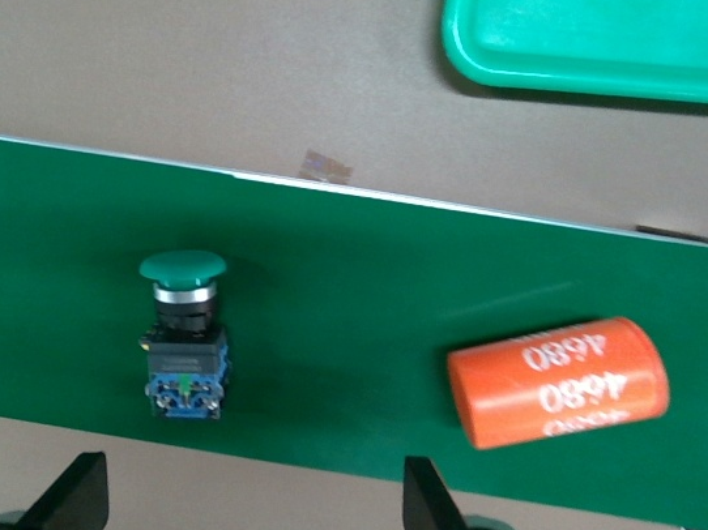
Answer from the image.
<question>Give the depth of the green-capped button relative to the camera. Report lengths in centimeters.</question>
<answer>23.1 cm</answer>
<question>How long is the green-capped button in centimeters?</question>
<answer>4.0 cm</answer>
